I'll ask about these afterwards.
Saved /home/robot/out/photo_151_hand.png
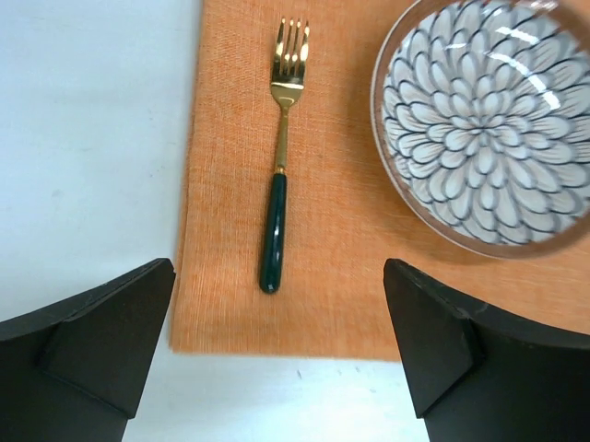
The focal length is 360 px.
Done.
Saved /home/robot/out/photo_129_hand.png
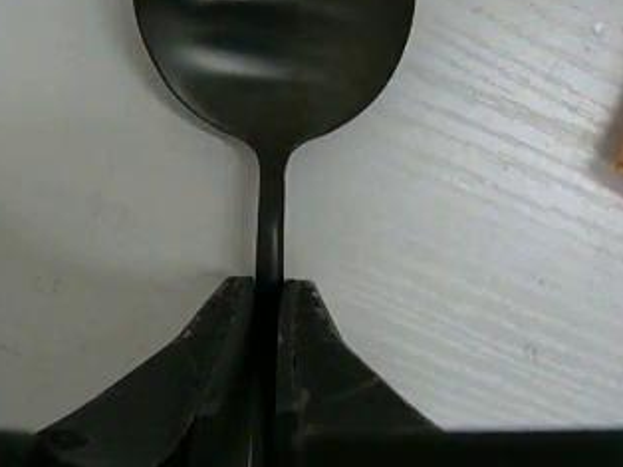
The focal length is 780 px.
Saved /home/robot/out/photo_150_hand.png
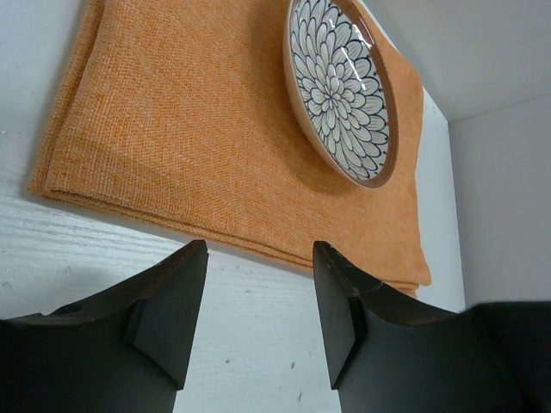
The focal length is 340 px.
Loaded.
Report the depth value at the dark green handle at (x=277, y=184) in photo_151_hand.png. ~24.8 centimetres.
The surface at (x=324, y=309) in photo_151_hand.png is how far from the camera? ~24.9 centimetres.
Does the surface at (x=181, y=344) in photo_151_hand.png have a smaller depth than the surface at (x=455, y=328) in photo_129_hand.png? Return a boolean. False
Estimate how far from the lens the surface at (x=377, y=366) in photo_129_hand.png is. ~16.2 centimetres.
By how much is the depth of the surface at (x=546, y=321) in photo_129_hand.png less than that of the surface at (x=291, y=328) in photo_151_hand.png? 7.8 centimetres.
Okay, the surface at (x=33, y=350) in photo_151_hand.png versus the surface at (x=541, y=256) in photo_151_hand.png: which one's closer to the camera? The surface at (x=33, y=350) in photo_151_hand.png.
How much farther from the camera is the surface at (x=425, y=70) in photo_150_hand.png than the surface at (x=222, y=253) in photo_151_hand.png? 43.8 centimetres.
